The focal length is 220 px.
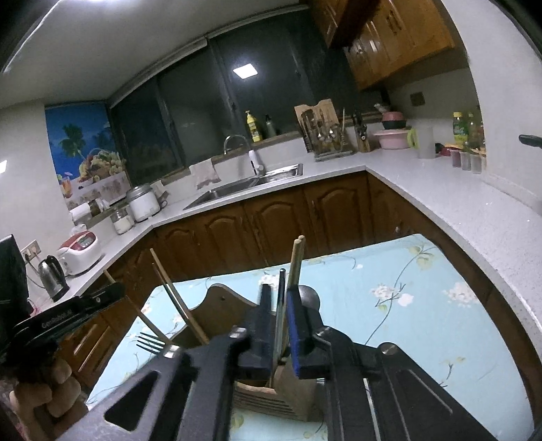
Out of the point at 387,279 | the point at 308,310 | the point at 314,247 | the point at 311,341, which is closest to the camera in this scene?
the point at 311,341

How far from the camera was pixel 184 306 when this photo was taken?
9.02 inches

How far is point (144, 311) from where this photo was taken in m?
0.495

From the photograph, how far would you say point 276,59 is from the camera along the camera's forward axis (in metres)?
1.459

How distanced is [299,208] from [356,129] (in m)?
0.707

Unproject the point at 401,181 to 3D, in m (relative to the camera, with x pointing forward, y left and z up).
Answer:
(0.660, -0.462, 0.146)

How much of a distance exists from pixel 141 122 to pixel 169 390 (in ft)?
8.047

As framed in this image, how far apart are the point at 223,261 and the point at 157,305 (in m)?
0.903

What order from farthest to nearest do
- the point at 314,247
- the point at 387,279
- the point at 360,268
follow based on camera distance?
the point at 314,247, the point at 360,268, the point at 387,279

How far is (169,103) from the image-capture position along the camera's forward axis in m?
1.714

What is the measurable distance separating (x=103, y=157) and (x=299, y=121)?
75.22 inches

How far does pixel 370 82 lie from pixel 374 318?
4.709ft

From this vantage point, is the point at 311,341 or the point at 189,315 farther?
the point at 189,315

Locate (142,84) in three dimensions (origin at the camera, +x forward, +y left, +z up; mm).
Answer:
(1605, 1335, 1438)

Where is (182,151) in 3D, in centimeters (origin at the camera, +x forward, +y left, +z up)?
(187.6, 85.0, 66.7)

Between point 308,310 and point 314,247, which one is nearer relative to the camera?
point 308,310

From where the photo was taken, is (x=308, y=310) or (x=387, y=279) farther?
(x=387, y=279)

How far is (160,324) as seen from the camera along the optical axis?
432 mm

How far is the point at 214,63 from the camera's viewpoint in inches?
60.03

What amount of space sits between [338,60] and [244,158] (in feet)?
3.876

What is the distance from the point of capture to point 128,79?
4.982 feet

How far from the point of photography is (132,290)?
106.4cm

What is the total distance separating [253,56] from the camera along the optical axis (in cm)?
147.1
